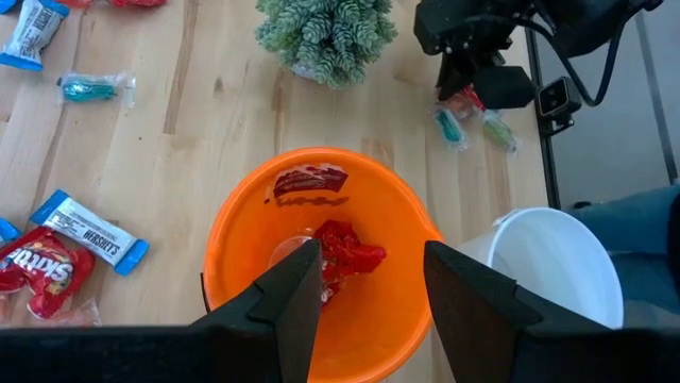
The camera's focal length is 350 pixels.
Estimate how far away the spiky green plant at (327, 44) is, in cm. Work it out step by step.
Actual span ≈ 12.6 cm
Edge pixels: (260, 44), (386, 44)
Span in the image = 386 − 260 = 126 px
Distance = focal length × actual span / span in the image = 350 × 12.6 / 126 = 35.0 cm
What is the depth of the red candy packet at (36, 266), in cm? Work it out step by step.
Actual span ≈ 6.6 cm
Edge pixels: (6, 247), (75, 291)
Span in the image = √((75 − 6)² + (291 − 247)²) = 82 px
Distance = focal length × actual span / span in the image = 350 × 6.6 / 82 = 28.2 cm
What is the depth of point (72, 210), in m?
0.306
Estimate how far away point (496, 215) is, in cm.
44.5
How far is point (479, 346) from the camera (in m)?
0.072
